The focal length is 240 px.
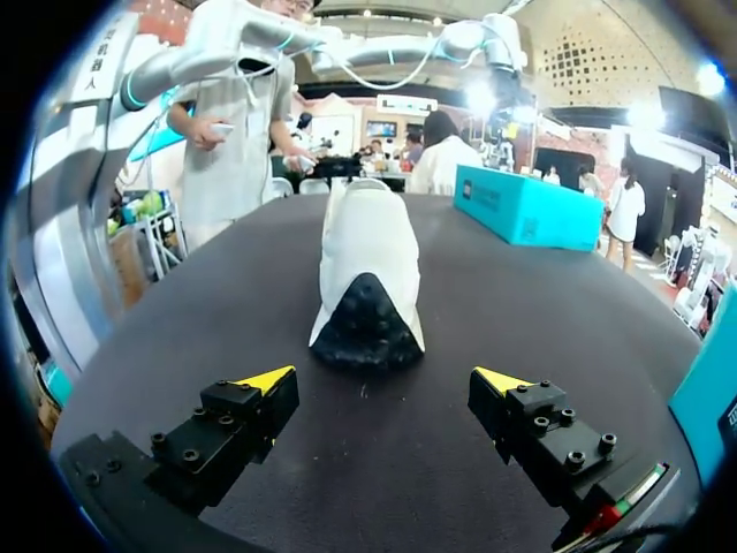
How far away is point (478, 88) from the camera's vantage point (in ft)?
13.230

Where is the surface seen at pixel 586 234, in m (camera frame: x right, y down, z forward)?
(0.501, -0.122, 0.439)

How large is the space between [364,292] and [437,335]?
4.05 inches

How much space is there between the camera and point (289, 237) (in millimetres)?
429

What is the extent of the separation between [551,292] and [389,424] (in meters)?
0.285

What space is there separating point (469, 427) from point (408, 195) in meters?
0.861

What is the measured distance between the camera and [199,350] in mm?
170

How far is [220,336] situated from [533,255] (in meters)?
0.504

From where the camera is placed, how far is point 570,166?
12.024 feet

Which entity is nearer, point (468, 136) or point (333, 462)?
point (333, 462)

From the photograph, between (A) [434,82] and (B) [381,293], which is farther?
(A) [434,82]

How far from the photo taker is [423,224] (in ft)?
1.732

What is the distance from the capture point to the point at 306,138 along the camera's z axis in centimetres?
244.6

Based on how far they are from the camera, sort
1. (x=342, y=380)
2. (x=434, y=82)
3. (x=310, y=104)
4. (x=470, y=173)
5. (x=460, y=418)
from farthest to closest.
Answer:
(x=310, y=104)
(x=434, y=82)
(x=470, y=173)
(x=342, y=380)
(x=460, y=418)

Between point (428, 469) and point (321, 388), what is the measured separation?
0.091 metres

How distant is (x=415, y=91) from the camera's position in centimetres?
435.1

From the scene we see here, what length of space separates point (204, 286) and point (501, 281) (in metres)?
0.409

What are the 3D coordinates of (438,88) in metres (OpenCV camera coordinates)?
(1.252, -4.590, 4.229)

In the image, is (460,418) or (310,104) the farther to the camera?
(310,104)

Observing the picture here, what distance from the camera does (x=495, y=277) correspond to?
0.315m

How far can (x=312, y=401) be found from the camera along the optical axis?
0.146m

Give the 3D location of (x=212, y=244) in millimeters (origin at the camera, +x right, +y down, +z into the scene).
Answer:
(-356, -80, 406)

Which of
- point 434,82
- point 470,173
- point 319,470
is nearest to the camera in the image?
point 319,470
